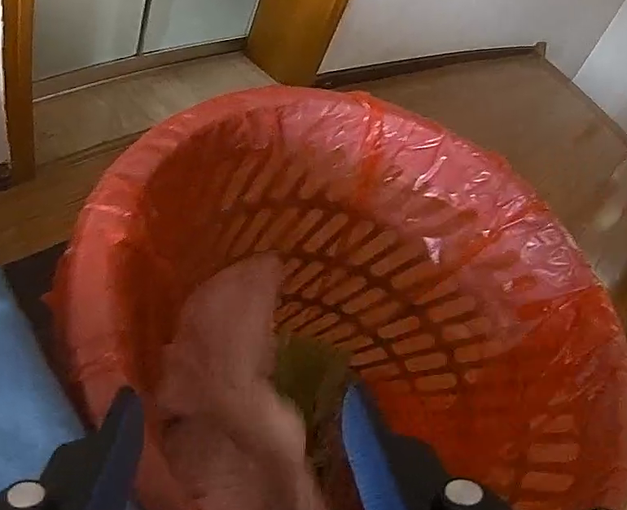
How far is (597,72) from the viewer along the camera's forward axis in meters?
4.072

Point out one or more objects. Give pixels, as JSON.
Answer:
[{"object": "crumpled white thin plastic bag", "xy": [241, 389]}]

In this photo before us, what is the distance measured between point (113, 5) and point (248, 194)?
4.056ft

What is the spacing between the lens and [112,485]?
0.081m

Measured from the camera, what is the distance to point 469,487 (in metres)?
0.078

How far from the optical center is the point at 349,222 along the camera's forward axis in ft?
1.126

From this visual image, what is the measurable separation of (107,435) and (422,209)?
27.2 cm

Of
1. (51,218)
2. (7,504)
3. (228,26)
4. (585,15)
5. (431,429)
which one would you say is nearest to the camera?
(7,504)

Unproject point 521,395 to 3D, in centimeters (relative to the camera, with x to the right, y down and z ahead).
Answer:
(13.4, 8.6, 29.0)

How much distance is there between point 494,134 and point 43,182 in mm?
1849

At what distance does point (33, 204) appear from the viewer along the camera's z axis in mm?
1040

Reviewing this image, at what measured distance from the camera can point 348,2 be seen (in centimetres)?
146.3

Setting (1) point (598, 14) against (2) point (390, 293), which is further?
(1) point (598, 14)

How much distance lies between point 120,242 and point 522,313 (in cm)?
24.9

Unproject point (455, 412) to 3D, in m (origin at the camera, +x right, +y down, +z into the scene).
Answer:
(0.107, 0.114, 0.348)

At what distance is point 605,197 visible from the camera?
90.70 inches

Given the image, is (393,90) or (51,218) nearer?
(51,218)

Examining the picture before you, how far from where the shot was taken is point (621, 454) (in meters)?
0.203
